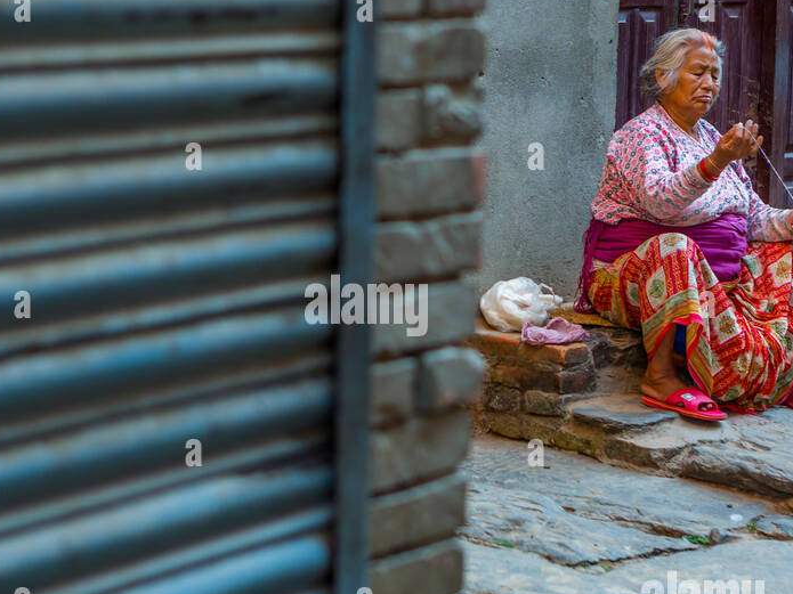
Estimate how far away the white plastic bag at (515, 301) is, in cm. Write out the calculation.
Edge pixels: (479, 302), (561, 302)
Physical size ≈ 31.1 cm
Size in pixels = 561 − 479 = 82 px
Focal length ≈ 1670 px
Depth = focal length × physical size ÷ size in pixels = 1670 × 31.1 ÷ 82 = 633.4 cm
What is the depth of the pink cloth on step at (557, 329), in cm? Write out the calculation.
Edge pixels: (521, 333), (585, 331)
Physical size ≈ 23.9 cm
Size in pixels = √((585 − 521)² + (333 − 331)²) = 64 px
Depth = focal length × physical size ÷ size in pixels = 1670 × 23.9 ÷ 64 = 623.6 cm
